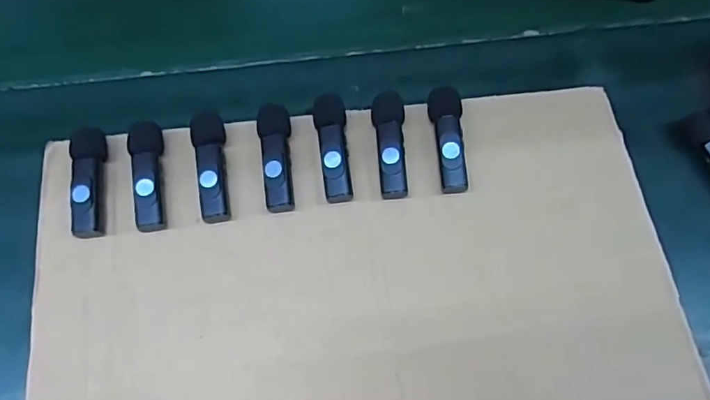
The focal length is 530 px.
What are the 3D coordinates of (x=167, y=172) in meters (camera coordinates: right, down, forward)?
(-0.111, -0.016, 0.313)

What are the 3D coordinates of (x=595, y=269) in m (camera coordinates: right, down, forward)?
(0.137, 0.040, 0.305)

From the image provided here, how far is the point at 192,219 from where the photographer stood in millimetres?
305

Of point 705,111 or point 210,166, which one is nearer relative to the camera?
point 210,166

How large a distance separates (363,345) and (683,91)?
280 mm

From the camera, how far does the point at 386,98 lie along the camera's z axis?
319 mm

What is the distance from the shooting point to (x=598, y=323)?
29.3 cm

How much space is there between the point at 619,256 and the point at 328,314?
0.557ft

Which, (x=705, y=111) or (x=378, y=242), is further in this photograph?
(x=705, y=111)

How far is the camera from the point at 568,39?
39.7cm

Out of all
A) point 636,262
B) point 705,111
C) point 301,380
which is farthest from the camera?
point 705,111

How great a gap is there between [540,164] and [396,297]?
12.3 centimetres

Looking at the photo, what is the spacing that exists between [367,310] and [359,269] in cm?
2.3

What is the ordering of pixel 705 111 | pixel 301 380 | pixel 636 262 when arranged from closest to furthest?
pixel 301 380, pixel 636 262, pixel 705 111

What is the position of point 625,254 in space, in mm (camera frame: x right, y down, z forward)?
(155, 31, 307)

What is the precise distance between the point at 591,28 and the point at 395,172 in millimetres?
215

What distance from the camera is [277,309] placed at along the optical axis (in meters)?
0.288

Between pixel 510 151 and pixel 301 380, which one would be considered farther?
pixel 510 151

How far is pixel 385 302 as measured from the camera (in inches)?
11.42

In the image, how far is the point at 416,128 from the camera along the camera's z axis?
12.90 inches

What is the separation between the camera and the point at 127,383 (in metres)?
0.272

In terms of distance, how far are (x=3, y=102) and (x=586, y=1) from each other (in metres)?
0.422

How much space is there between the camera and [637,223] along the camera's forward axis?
1.023ft
